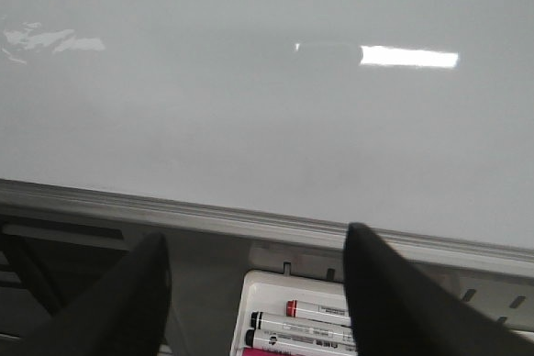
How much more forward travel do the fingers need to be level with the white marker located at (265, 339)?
206 mm
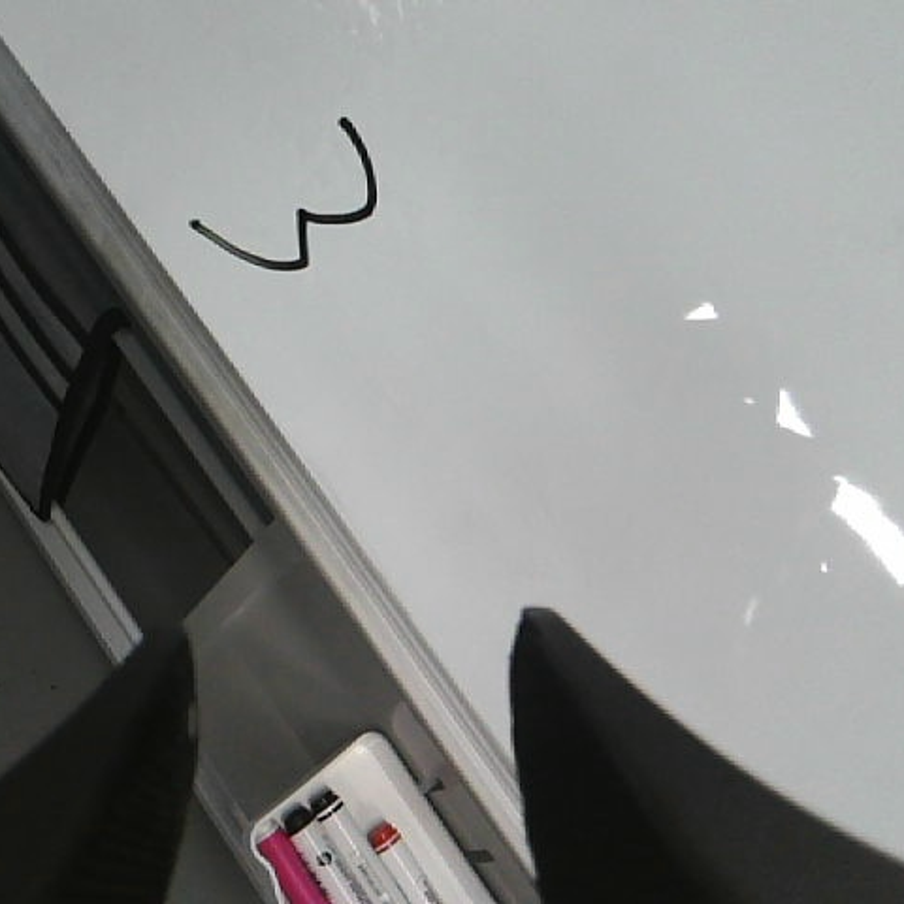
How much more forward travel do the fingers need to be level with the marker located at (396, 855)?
253 mm
